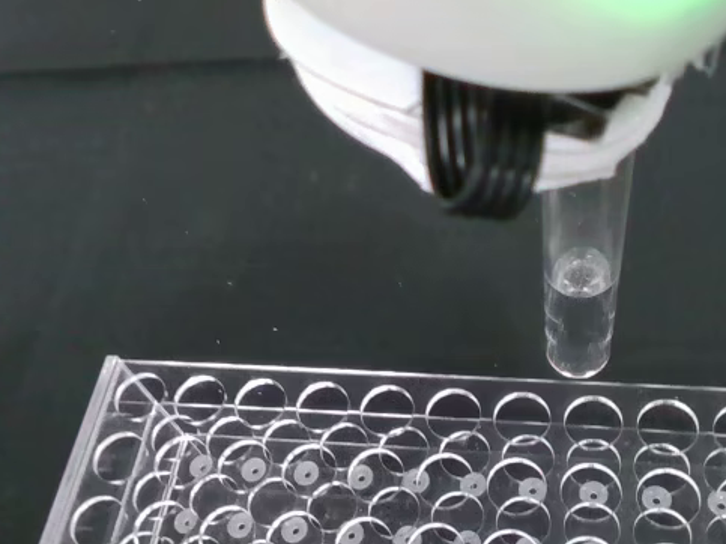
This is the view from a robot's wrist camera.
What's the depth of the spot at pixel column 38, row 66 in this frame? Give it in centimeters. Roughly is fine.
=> 58cm.
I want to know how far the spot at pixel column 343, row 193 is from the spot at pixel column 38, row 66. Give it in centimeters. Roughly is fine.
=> 23cm.
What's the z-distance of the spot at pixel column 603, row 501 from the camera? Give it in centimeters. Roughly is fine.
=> 36cm.
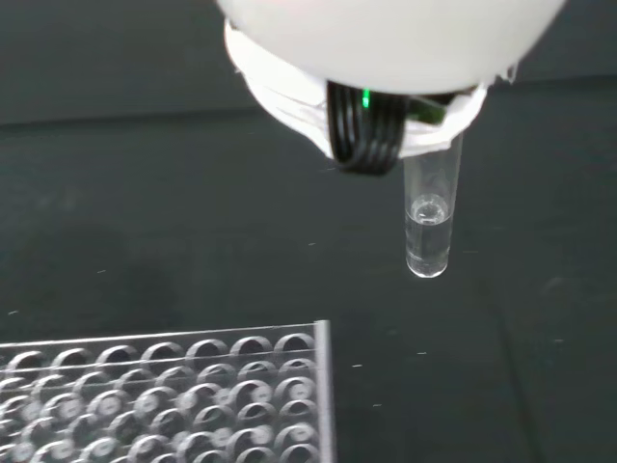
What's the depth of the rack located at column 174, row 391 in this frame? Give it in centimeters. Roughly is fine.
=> 38cm.
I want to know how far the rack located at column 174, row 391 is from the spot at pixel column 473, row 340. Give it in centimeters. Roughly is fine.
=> 20cm.
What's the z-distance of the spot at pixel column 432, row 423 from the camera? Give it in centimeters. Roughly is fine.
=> 36cm.
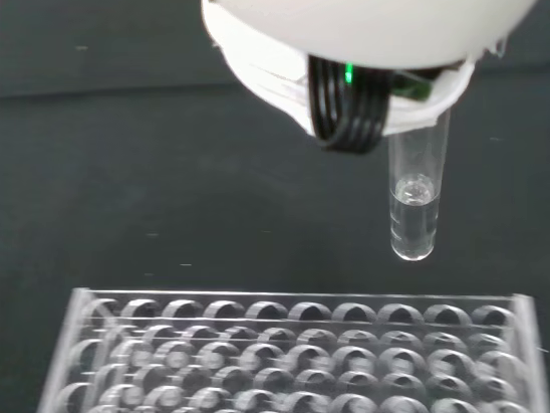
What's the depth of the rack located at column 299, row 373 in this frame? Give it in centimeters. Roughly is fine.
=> 38cm.
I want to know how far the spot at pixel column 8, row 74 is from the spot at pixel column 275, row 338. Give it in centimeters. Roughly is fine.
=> 38cm.
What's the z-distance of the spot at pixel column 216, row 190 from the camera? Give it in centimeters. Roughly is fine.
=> 48cm.
